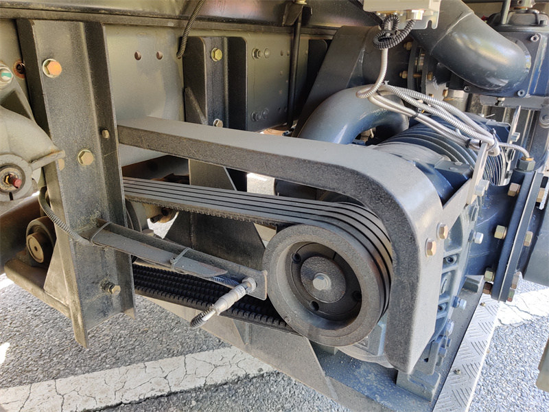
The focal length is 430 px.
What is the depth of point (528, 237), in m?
0.753
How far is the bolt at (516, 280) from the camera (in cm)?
79.3
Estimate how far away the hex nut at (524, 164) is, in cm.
82.5
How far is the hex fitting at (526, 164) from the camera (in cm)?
82.5
